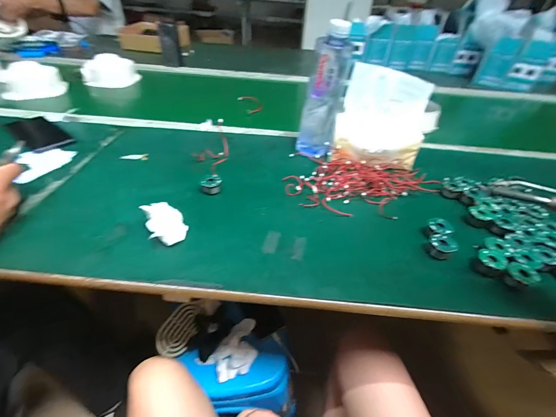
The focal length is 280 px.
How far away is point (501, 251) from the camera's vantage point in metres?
0.367

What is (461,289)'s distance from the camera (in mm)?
395

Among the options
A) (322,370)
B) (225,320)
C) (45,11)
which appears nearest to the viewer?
(225,320)

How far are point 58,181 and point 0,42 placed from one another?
1.218 meters

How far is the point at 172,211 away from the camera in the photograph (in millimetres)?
376

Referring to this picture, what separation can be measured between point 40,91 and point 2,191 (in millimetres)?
532

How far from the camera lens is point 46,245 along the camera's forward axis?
35.2 centimetres

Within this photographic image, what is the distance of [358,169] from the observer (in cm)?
52.1

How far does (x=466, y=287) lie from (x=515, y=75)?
45.51 inches

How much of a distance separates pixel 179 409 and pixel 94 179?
1.241 feet

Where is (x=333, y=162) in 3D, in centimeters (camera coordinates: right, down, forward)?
(10.3, -8.6, 51.1)

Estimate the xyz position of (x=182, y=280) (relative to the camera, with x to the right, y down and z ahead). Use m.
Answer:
(-0.113, 0.086, 0.327)

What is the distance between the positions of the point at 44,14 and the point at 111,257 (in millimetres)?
1585

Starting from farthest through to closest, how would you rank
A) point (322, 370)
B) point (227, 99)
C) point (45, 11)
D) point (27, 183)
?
point (45, 11) → point (227, 99) → point (322, 370) → point (27, 183)

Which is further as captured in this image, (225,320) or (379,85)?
(225,320)

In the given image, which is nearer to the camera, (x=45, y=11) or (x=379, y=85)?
(x=379, y=85)

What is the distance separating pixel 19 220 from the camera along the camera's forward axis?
0.379 m

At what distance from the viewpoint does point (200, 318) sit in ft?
1.952

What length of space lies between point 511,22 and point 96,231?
1.398m

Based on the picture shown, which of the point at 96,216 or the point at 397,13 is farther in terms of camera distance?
the point at 397,13

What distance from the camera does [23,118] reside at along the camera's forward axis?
2.012ft

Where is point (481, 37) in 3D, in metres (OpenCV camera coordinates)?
(0.796, -0.671, 1.080)

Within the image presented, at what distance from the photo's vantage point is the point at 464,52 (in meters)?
1.127
